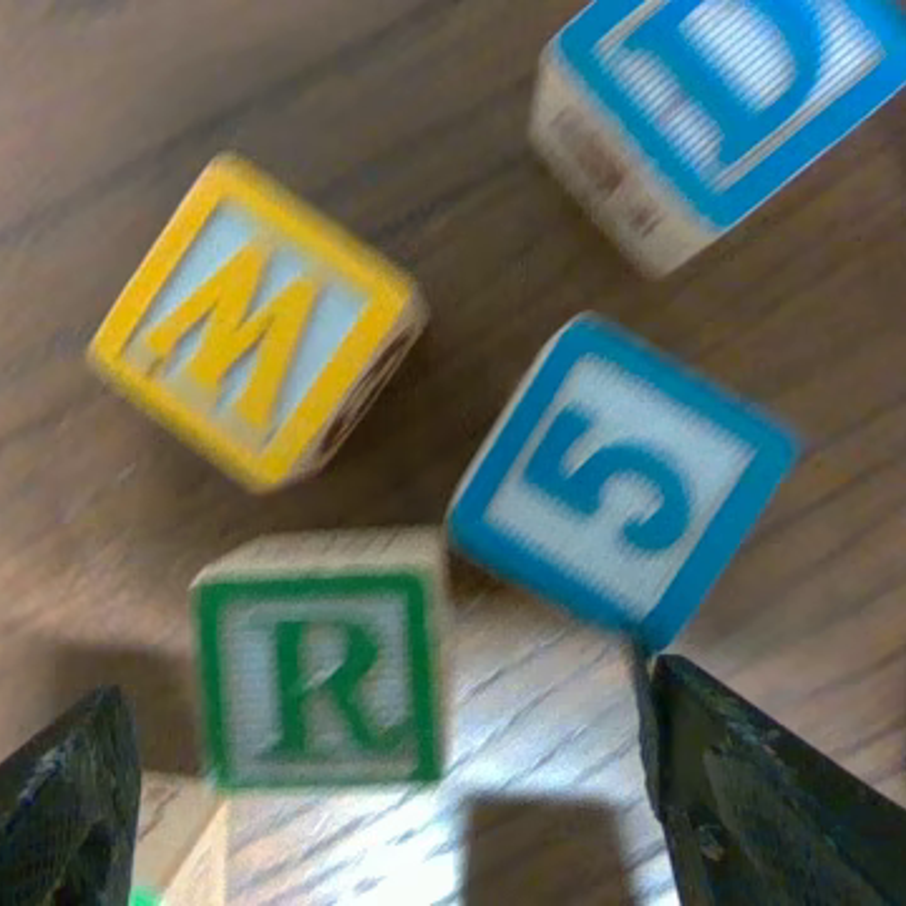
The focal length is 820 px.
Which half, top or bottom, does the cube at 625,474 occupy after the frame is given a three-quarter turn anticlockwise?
Bottom
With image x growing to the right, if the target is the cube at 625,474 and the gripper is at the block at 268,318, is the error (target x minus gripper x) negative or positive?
Positive
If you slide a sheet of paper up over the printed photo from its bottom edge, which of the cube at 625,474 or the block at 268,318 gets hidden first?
The cube
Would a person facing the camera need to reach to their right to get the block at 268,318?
Yes
